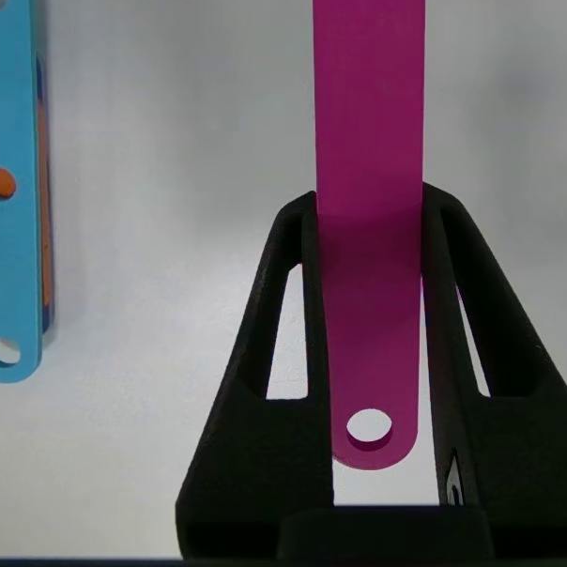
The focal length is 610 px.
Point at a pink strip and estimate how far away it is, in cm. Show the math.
Position in the image: (368, 32)
Opposite edges: (317, 181), (421, 181)
Size in pixels = 421 - 317 = 104 px
Real size ~ 2.0 cm
Depth = focal length * real size / size in pixels = 610 * 2.0 / 104 = 11.7 cm
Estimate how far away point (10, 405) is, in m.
0.20
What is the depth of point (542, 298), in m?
0.20
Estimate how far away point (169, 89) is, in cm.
17.7
